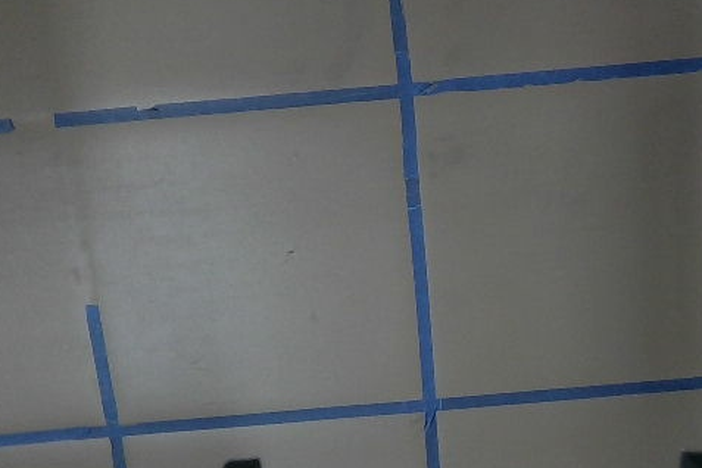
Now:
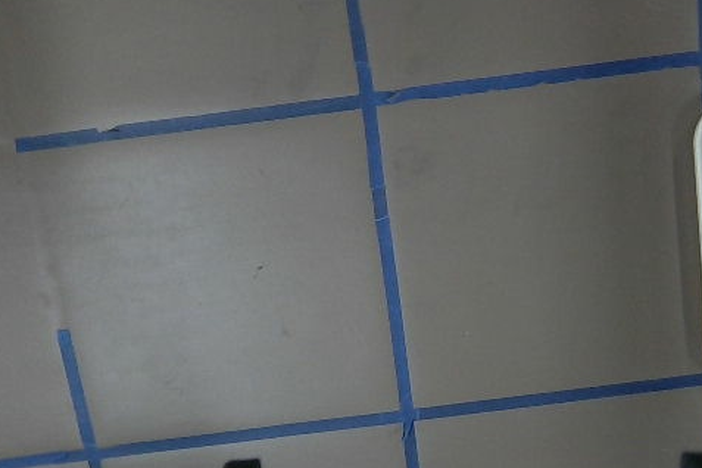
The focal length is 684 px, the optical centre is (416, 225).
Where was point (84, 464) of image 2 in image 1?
[106, 441]
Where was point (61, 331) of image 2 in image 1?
[90, 307]
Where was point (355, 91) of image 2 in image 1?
[393, 81]
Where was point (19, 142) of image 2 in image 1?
[58, 117]
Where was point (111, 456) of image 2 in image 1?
[133, 434]
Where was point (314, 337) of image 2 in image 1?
[340, 323]
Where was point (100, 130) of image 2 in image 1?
[139, 108]
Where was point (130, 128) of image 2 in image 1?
[169, 108]
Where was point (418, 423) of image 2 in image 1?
[440, 413]
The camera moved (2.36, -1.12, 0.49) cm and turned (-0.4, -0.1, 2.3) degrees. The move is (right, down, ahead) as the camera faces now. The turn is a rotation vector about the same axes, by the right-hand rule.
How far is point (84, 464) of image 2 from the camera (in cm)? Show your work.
In image 1: (106, 441)
Lens distortion: small
With the camera's turn undone = (106, 441) rotated by (0.4, 0.1, -2.3) degrees = (117, 448)
Disparity in x = 117 − 84 = 33 px
Pixels from centre = 117 − 416 = -299 px
Depth = (focal length × move right − pixels from centre × move ahead) ÷ disparity = (684 × 2.36 − (-299) × 0.49) ÷ 33 = (1614.24 − (-146.51)) ÷ 33 = 1760.75 ÷ 33 = 53.4 cm
